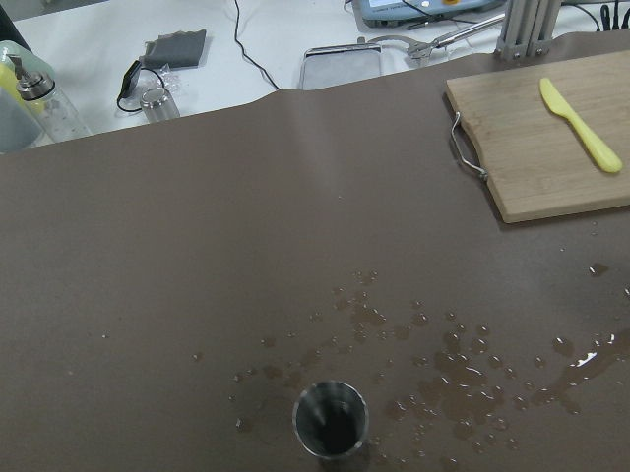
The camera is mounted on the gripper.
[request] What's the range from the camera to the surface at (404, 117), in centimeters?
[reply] 60.8
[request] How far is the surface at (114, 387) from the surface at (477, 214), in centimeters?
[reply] 41.5
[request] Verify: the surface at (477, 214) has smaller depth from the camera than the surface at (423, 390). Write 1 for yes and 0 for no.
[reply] 0
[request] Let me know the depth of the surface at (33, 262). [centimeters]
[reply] 55.2
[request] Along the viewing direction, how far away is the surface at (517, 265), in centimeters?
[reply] 46.0
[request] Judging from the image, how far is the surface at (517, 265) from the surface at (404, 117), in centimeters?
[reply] 25.5
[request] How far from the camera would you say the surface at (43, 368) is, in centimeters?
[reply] 46.7
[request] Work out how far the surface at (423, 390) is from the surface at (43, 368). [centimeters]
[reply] 37.9
